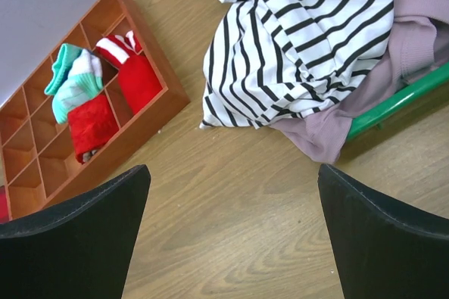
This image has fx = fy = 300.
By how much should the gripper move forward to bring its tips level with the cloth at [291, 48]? about 15.4 centimeters
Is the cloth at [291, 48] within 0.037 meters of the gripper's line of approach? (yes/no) no
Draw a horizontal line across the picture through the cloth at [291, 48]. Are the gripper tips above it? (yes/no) no
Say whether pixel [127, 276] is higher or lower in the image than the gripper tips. lower
